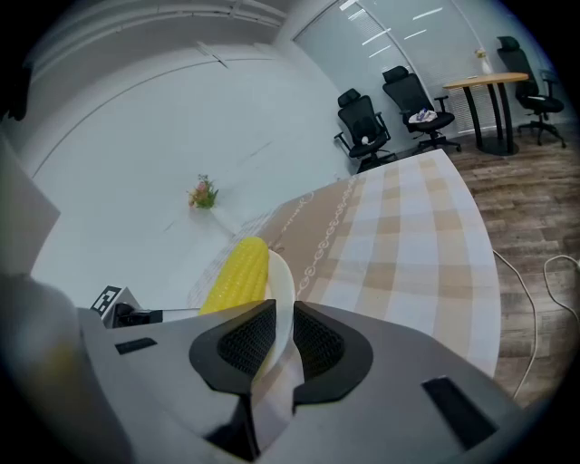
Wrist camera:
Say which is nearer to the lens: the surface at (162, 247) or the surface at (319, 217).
The surface at (319, 217).
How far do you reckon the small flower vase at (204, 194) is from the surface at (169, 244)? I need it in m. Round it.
~0.32 m.
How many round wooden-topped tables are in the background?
One
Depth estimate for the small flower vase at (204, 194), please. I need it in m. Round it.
~0.61 m.
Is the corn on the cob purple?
No
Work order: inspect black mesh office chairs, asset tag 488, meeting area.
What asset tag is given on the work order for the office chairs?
The asset tag for the office chairs is 488.
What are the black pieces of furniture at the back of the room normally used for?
Sitting on
